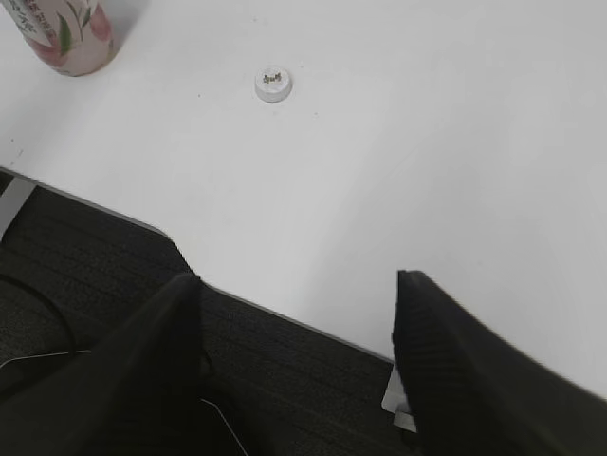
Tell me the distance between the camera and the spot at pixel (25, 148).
Around 372mm.
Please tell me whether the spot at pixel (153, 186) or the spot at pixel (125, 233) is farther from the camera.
The spot at pixel (125, 233).
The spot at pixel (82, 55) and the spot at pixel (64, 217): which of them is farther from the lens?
The spot at pixel (64, 217).
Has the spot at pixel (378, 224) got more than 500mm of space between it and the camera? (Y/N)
N.
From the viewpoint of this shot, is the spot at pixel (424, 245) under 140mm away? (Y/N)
N.
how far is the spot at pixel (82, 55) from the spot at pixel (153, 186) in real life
Around 123mm.
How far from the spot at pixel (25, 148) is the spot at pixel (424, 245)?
Around 321mm.
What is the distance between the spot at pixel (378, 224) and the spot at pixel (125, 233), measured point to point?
Around 846mm.
